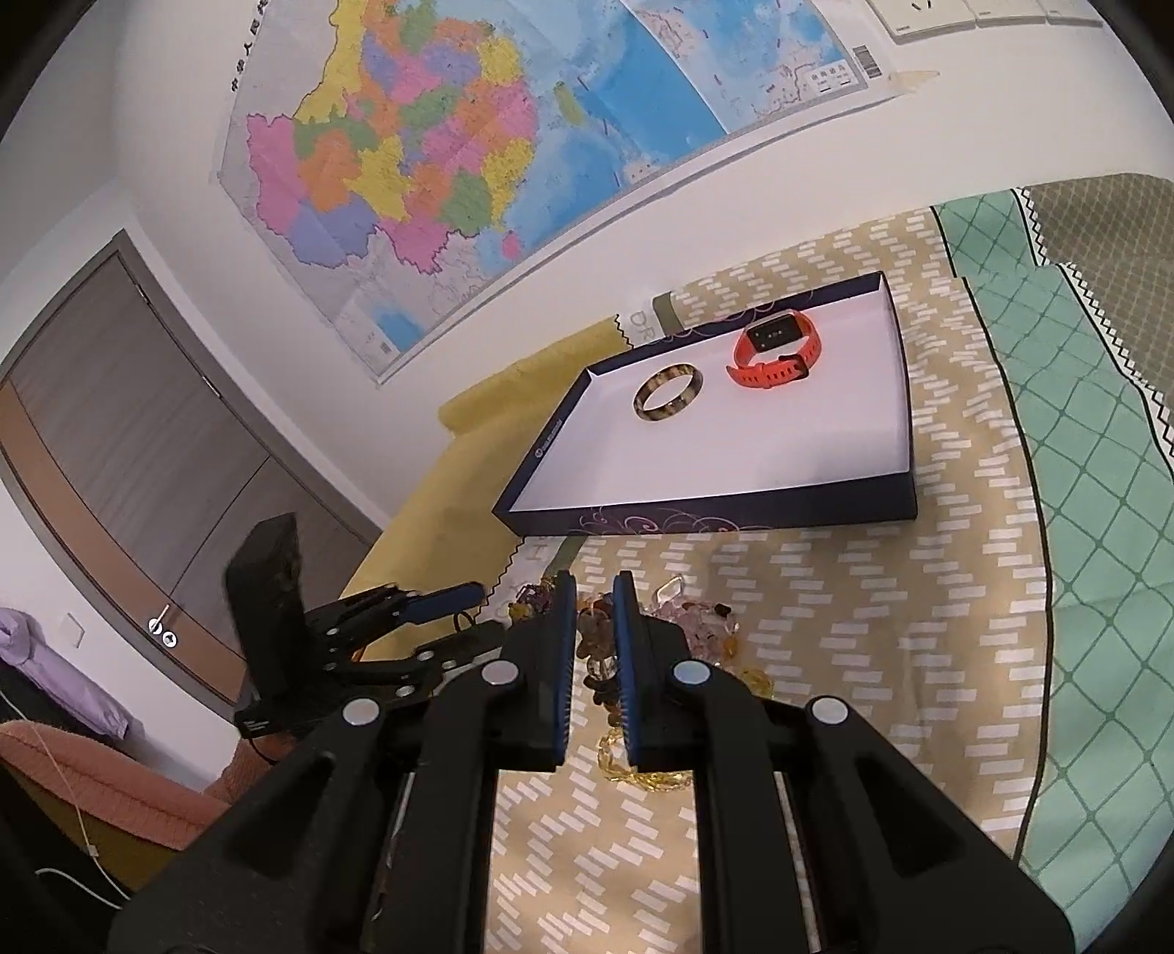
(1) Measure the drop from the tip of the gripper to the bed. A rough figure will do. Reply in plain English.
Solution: The fingertips are 0.09 m off the bed.
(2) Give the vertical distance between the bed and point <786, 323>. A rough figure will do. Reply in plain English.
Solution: Point <786, 323> is 0.02 m above the bed.
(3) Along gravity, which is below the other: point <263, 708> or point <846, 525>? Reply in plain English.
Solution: The one that's lower is point <846, 525>.
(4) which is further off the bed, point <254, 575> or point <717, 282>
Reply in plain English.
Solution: The one that's higher is point <254, 575>.
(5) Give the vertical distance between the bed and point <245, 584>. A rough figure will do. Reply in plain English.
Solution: Point <245, 584> is 0.16 m above the bed.
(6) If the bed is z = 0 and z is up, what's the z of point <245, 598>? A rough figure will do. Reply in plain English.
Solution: Point <245, 598> is 0.15 m above the bed.
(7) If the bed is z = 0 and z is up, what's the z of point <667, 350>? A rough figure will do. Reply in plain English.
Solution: Measured up from the bed, point <667, 350> is at 0.02 m.
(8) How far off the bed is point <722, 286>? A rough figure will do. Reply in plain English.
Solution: Relative to the bed, the height of point <722, 286> is 0.03 m.
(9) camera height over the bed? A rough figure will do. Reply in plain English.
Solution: The lens's height over the bed is 0.17 m.
